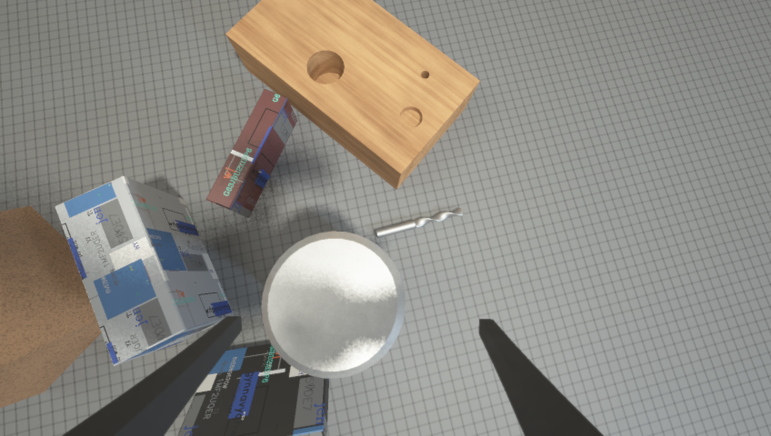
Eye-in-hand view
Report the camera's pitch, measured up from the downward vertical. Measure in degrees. 10
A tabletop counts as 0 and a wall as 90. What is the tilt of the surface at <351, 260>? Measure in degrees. 0
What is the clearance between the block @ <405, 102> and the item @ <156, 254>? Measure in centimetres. 12.2
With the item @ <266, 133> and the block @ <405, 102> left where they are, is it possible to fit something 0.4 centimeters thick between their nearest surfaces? Yes.
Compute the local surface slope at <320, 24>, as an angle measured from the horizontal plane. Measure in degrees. 0
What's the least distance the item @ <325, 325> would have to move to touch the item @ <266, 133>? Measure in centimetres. 7.2
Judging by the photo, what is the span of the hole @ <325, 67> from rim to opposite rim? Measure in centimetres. 2.9
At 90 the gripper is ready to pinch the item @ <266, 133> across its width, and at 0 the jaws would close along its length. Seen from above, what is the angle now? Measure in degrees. 68
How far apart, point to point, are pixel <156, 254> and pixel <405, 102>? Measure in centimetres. 19.7
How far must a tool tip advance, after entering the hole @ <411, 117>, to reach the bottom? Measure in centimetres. 0.5
